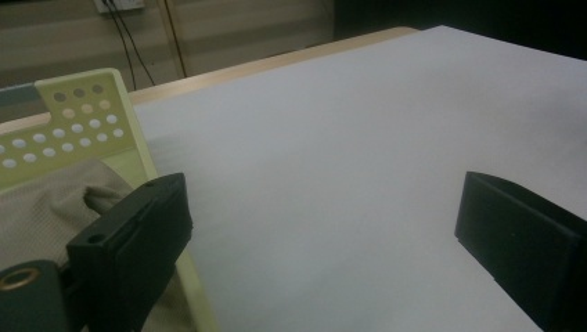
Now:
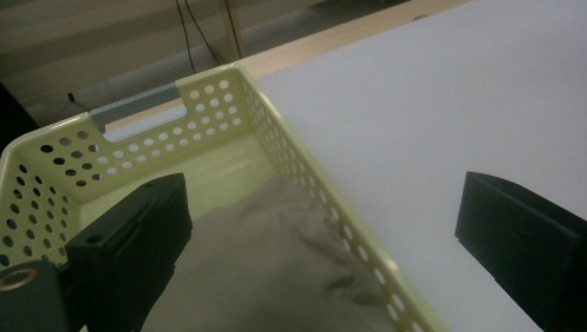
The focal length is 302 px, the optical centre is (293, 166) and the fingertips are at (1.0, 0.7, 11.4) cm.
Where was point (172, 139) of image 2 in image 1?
[32, 147]
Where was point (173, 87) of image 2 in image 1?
[30, 87]
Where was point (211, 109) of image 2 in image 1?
[83, 117]
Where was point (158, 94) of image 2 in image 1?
[8, 93]
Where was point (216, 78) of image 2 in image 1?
[87, 81]
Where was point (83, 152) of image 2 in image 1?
out of view
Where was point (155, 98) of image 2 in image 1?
[4, 97]
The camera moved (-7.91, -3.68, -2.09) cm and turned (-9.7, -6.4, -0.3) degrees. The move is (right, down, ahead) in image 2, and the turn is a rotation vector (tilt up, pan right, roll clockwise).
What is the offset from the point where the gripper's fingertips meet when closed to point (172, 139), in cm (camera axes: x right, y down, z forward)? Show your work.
Same point in image 1: (32, 147)
Lens distortion: small
Corrected for the turn = (32, 147) rotated by (9.7, 6.4, 0.3) degrees = (81, 97)
Shift in x = 81 - 172 = -91 px
Pixels from centre = 81 - 293 = -212 px
Depth = (focal length · move right - pixels from centre · move ahead) / shift = (302 · (-7.91) - (-212) · (-2.09)) / (-91) = (-2388.82 - 443.08) / (-91) = -2831.9 / (-91) = 31.1 cm
Right of the camera = (x - centre x) · depth / focal length = (172 - 293) · 31.1 / 302 = -12.5 cm
Down from the camera = (y - centre y) · depth / focal length = (139 - 166) · 31.1 / 302 = -2.8 cm
From the fingertips = (right, down, depth) - fingertips = (-12.5, -2.8, 31.1) - (1.0, 0.7, 11.4) = (-13.5, -3.5, 19.7) cm
Between the fingers? no
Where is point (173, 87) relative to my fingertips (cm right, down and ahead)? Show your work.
Same point in image 1: (30, 87)
Lens distortion: small
Corrected for the turn = (30, 87) rotated by (9.7, 6.4, 0.3) degrees = (72, 38)
Shift in x = 72 - 173 = -101 px
Pixels from centre = 72 - 293 = -221 px
Depth = (focal length · move right - pixels from centre · move ahead) / shift = (302 · (-7.91) - (-221) · (-2.09)) / (-101) = (-2388.82 - 461.89) / (-101) = -2850.71 / (-101) = 28.2 cm
Right of the camera = (x - centre x) · depth / focal length = (173 - 293) · 28.2 / 302 = -11.2 cm
Down from the camera = (y - centre y) · depth / focal length = (87 - 166) · 28.2 / 302 = -7.4 cm
From the fingertips = (right, down, depth) - fingertips = (-11.2, -7.4, 28.2) - (1.0, 0.7, 11.4) = (-12.2, -8.1, 16.8) cm
Between the fingers? no
